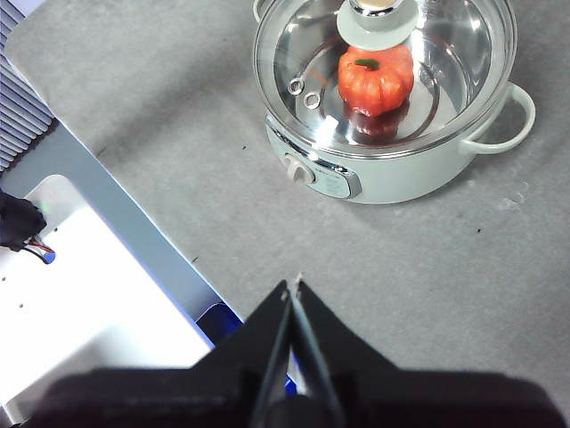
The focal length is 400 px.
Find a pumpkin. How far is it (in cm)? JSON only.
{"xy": [376, 79], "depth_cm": 40.0}
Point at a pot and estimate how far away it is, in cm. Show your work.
Location: (401, 170)
Opposite edges: (264, 102), (533, 102)
Span in the image = 533 - 264 = 269 px
Real span: about 23.9 cm
Distance = focal length * real span / span in the image = 400 * 23.9 / 269 = 35.5 cm
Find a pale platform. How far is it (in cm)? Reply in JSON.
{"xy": [81, 295], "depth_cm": 50.4}
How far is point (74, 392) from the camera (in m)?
0.053
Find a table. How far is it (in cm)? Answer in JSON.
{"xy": [445, 285], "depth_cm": 42.7}
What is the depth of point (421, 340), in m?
0.416
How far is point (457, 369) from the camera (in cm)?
40.0
